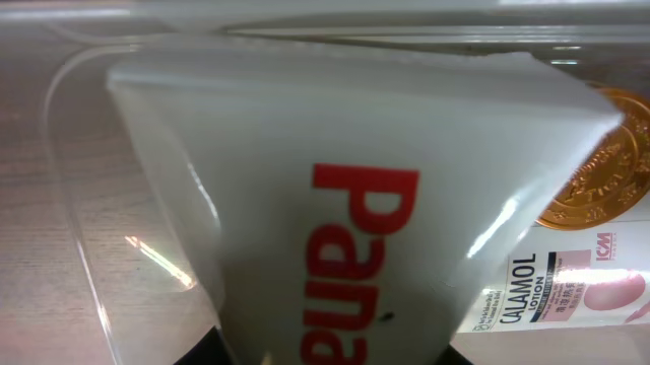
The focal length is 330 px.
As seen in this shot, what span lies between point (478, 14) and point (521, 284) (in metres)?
0.105

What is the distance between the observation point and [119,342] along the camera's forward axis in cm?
18.4

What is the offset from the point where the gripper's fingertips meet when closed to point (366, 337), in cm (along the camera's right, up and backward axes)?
(0.9, 0.4, 3.2)

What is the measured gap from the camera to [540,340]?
0.183 metres

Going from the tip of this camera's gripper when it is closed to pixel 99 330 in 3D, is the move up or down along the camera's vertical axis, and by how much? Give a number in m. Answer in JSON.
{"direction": "down", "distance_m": 0.048}

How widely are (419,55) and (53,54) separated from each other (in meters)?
0.145

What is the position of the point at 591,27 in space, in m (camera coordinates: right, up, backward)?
(0.102, 0.060, -0.126)

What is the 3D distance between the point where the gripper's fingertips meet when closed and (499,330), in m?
0.093

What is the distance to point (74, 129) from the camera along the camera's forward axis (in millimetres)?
141

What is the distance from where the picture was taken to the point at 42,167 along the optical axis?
14.7cm

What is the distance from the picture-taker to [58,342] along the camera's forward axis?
0.605 ft

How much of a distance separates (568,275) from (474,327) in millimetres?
42

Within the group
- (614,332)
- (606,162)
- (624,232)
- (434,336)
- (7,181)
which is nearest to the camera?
(434,336)

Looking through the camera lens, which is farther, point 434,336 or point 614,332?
point 614,332

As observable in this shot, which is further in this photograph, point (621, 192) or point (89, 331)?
point (89, 331)

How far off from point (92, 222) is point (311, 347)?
14.5 centimetres

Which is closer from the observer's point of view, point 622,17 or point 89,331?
point 622,17

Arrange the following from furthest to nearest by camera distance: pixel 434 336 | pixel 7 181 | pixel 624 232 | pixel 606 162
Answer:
1. pixel 7 181
2. pixel 624 232
3. pixel 606 162
4. pixel 434 336

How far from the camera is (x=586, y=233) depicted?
122 millimetres

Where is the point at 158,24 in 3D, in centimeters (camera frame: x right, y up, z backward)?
(-6.5, 6.1, -12.6)

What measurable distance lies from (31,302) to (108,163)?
0.098 meters

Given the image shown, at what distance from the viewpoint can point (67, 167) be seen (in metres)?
0.147

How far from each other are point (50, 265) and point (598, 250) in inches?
9.74

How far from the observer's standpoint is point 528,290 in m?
0.127

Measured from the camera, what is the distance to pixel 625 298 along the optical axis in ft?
0.425

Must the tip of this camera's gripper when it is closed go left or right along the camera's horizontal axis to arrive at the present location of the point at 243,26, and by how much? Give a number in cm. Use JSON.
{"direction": "left", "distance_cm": 3.1}

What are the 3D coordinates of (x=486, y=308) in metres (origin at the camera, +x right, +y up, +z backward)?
(0.064, -0.050, -0.131)
